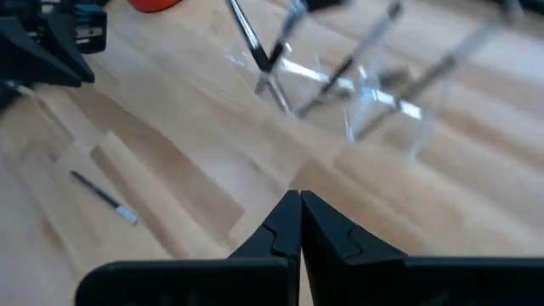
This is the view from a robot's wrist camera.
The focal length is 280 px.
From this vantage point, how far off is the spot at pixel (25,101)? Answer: 44.7 centimeters
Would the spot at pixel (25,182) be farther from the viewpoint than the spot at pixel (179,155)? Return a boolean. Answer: true
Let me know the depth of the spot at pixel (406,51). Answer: 28.8 centimeters
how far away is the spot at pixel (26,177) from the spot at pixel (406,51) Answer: 51.8 centimeters
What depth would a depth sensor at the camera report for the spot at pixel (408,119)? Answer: 26.4 centimeters
